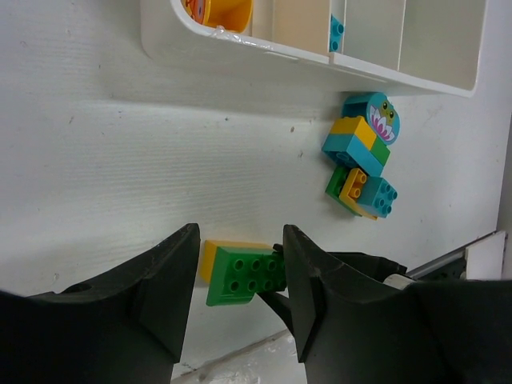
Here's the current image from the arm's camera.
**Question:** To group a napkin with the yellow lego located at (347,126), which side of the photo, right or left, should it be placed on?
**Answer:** right

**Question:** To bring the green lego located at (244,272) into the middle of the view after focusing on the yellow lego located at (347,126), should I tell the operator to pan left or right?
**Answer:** left

